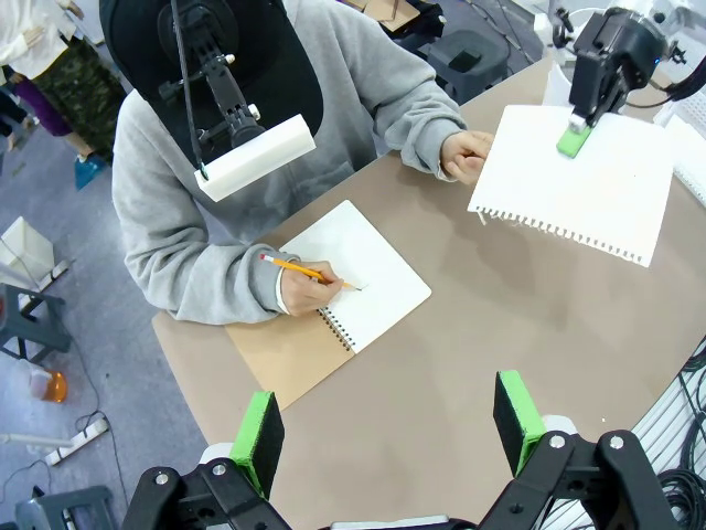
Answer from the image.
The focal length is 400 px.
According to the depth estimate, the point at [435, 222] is 0.61 meters from the camera.
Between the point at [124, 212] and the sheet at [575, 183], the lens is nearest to the sheet at [575, 183].
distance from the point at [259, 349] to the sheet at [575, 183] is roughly 0.47 meters
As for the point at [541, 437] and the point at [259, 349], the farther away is the point at [259, 349].
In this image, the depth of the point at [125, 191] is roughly 0.54 meters.
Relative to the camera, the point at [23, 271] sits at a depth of 1.64 meters.
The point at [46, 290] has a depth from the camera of 1.77 meters.
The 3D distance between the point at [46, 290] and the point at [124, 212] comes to 1.82 meters.
